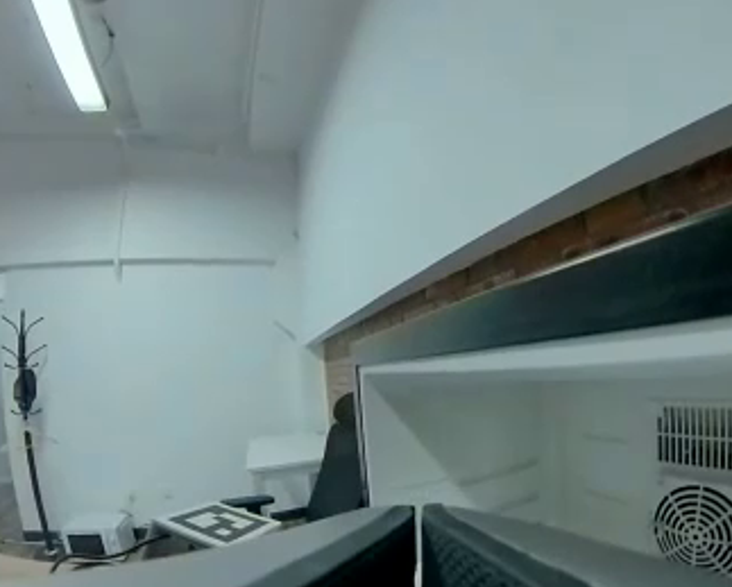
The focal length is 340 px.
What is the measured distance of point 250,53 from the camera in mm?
1892

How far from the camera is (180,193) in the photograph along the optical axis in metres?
2.671

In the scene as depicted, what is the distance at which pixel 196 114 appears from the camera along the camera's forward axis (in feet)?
8.310

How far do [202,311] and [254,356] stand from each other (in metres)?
0.526

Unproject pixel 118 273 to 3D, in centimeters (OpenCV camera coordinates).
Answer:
(-189.8, -19.9, 242.1)

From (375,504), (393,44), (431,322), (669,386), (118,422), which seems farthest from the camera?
(118,422)

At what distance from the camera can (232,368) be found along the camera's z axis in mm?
2508

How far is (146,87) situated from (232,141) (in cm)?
84.8

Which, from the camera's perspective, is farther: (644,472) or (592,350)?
(644,472)

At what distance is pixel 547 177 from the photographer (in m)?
0.426

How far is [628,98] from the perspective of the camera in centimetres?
29.9

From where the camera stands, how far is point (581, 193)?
1.330 ft

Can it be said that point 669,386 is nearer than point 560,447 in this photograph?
Yes

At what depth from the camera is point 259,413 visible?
2.488m

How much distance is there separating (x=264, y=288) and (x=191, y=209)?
2.895 feet

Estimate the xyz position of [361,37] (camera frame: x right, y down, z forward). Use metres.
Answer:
(-0.047, -1.078, 1.306)

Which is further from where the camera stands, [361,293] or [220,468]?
[220,468]

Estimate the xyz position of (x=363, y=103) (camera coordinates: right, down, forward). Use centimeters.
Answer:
(-2.2, -71.6, 123.5)

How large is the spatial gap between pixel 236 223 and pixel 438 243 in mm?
2411

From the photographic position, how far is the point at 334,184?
1633 mm

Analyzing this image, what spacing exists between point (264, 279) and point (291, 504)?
5.798 ft

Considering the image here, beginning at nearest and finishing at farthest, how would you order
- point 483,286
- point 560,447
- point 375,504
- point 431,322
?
point 431,322 < point 375,504 < point 560,447 < point 483,286

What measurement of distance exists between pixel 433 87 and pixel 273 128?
87.59 inches
